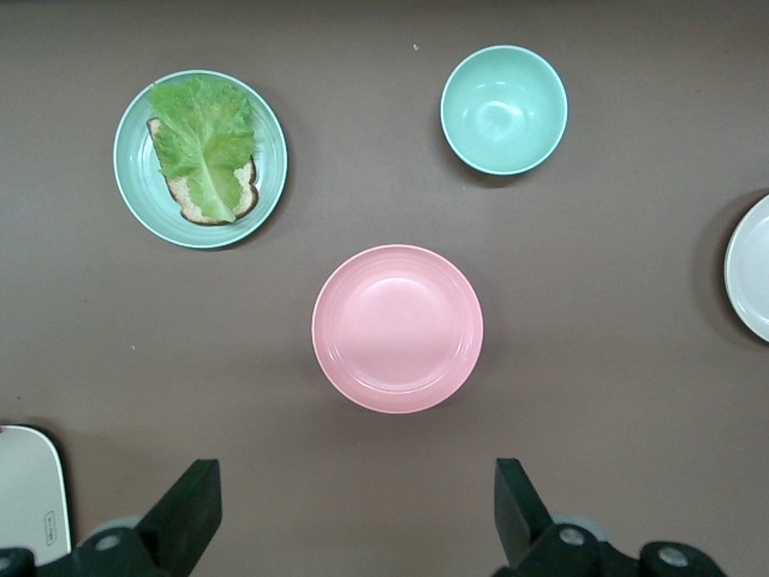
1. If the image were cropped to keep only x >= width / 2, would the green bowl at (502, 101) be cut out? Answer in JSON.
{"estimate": "no"}
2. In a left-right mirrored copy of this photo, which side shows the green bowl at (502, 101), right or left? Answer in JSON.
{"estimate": "left"}
